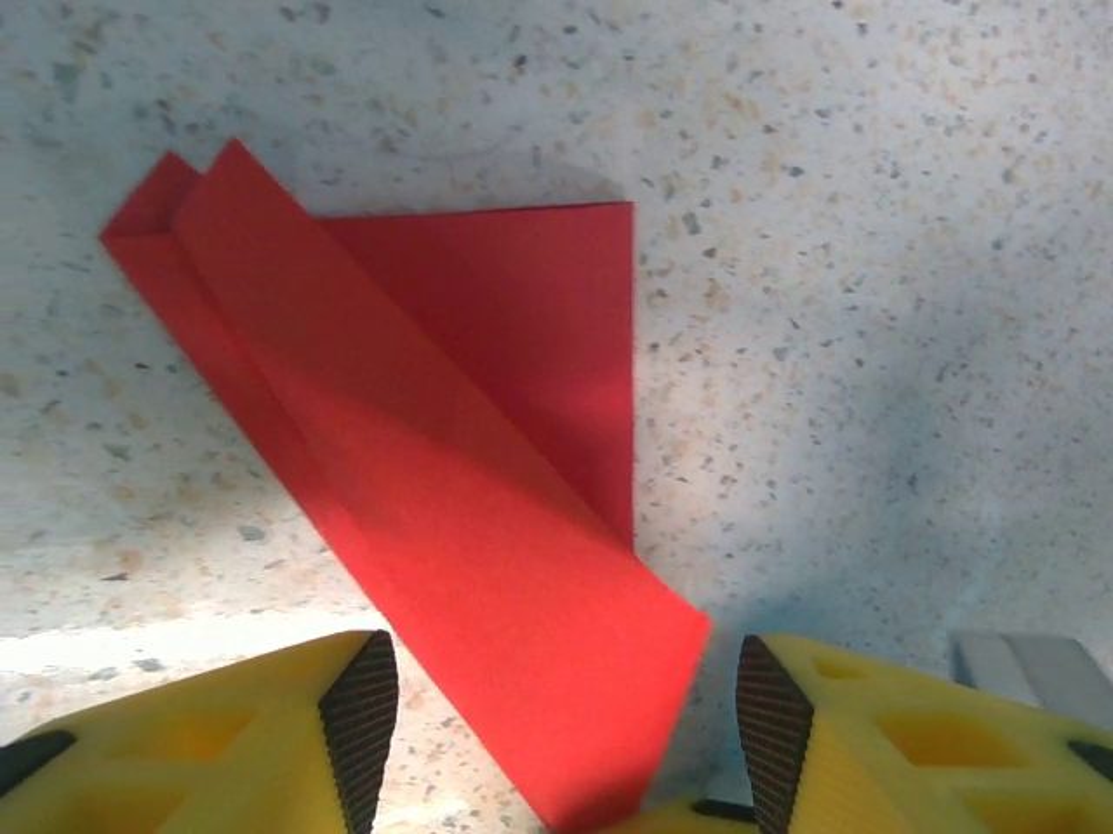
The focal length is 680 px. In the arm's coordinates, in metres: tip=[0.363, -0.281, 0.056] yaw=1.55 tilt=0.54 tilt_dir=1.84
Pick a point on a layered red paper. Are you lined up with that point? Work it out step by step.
Layered red paper: pixel (423, 369)
Spot straight below the gripper: (464, 545)
Gap right in the image: about -0.006 m
Gap up in the image: about 0.033 m
Image right, in the arm's axes = (cos(yaw), sin(yaw)) = (cos(1.55), sin(1.55)) = (0.021, 1.000)
Image up, in the arm's axes = (-sin(yaw), cos(yaw)) = (-1.000, 0.021)
Move = gap right * image right + gap up * image up = -0.006 * (0.021, 1.000) + 0.033 * (-1.000, 0.021) = (-0.033, -0.005) m
Target = tip + move = (0.363, -0.281) + (-0.033, -0.005) = (0.330, -0.286) m
Length of the move = sqrt((-0.033)^2 + (-0.005)^2) = 0.033 m
Lined up (within 0.02 m)? 0.033 >= 0.02, so no
